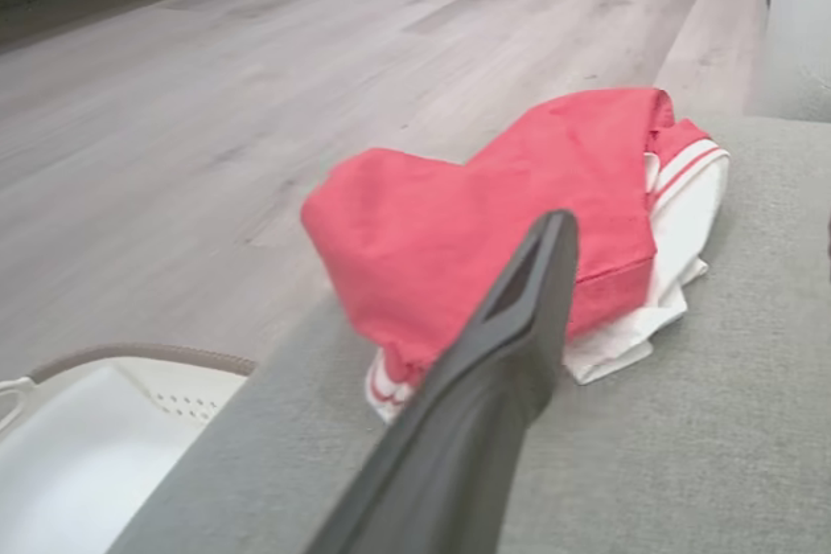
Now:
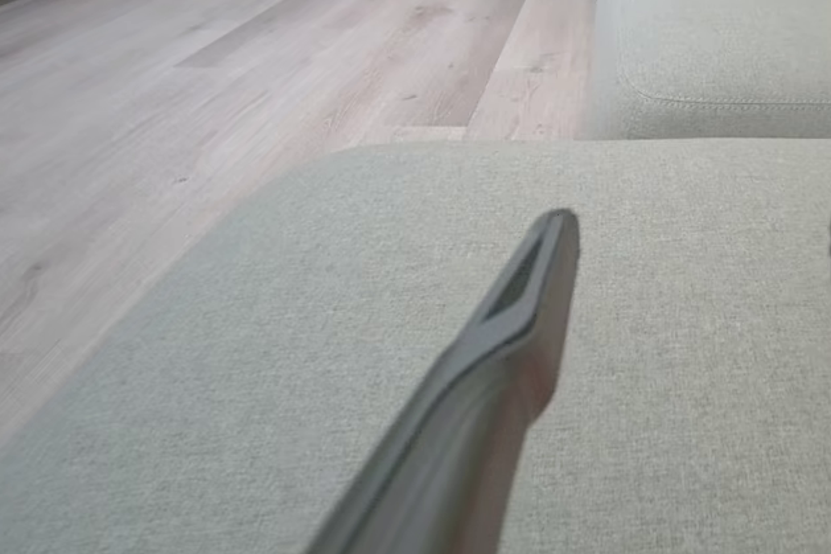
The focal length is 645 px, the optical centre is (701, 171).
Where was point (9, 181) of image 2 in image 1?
[271, 111]
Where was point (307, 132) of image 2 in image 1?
[503, 98]
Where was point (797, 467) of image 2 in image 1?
out of view
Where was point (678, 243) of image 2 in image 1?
out of view
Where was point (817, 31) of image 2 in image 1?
out of view
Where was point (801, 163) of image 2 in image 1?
out of view
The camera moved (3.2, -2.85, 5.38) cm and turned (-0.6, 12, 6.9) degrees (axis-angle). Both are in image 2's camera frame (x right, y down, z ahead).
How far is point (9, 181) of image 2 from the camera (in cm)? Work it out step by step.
In image 1: (271, 111)
Lens distortion: too large to triangulate
Depth ≈ 101.9 cm
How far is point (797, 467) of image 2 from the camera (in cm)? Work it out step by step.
In image 1: out of view, so can't triangulate
Depth ≈ 23.8 cm
